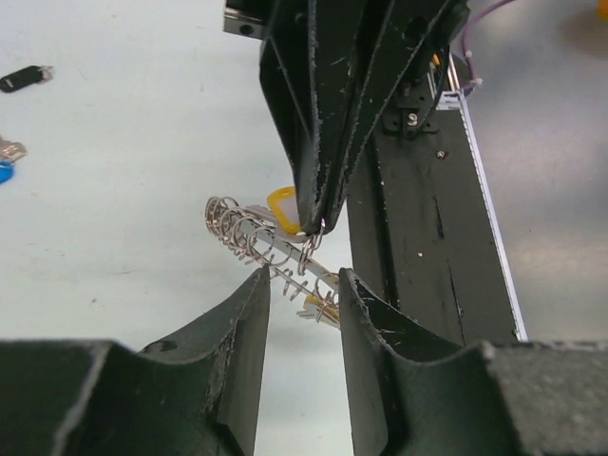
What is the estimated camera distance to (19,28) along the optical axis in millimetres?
454

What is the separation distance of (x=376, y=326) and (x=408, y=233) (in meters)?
0.323

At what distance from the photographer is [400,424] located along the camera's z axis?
0.208 ft

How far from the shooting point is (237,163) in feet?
1.348

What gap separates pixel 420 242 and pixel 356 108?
0.949 feet

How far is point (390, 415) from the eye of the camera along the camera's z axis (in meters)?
0.063

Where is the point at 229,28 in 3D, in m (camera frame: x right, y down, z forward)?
(-0.033, -0.087, 0.158)

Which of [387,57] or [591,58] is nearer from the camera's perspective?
[387,57]

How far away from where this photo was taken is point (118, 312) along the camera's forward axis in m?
0.338

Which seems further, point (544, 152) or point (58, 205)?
point (544, 152)

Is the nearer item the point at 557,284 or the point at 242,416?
the point at 242,416

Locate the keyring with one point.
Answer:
[266,249]

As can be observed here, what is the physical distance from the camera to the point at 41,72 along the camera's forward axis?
0.426 metres

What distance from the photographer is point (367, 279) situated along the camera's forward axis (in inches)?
14.89

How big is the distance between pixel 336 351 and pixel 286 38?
0.911 feet

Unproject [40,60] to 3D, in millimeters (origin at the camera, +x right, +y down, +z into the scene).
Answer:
(-318, -203, 438)

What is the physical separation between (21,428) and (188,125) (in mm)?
431

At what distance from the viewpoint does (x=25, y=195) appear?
1.225 feet
